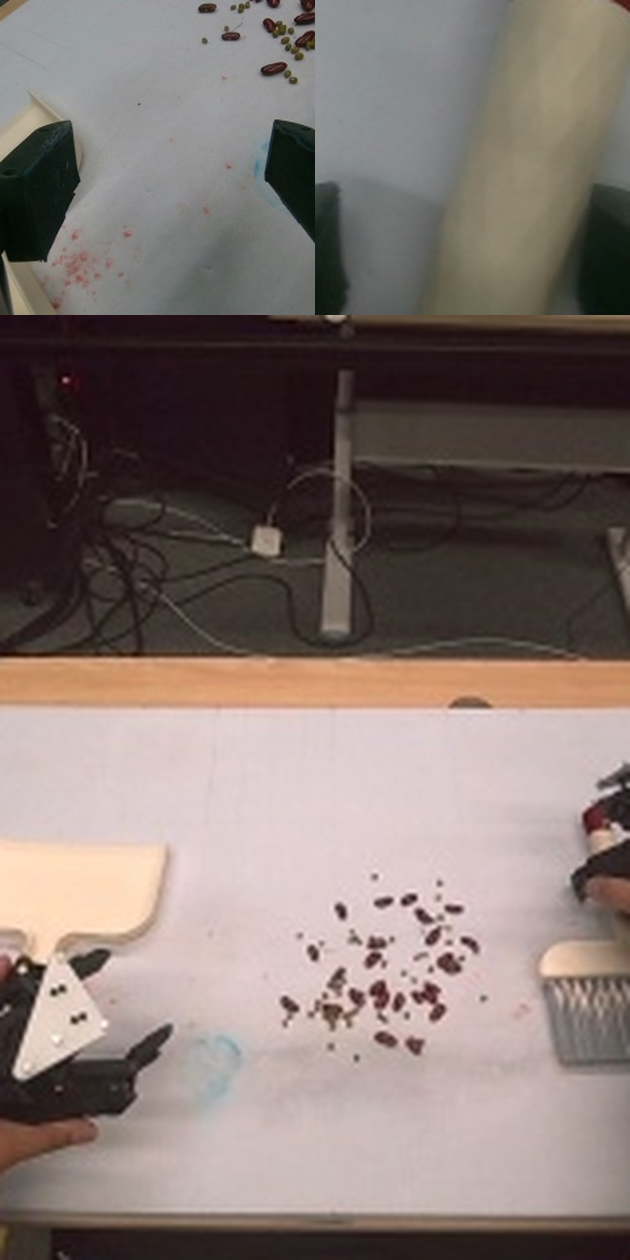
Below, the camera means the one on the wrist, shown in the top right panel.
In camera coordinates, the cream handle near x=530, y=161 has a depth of 0.083m.
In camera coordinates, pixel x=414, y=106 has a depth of 0.112m.
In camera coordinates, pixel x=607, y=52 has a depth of 0.088m.
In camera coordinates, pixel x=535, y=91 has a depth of 0.085m.
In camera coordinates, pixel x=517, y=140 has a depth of 0.084m.
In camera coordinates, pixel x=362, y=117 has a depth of 0.111m.
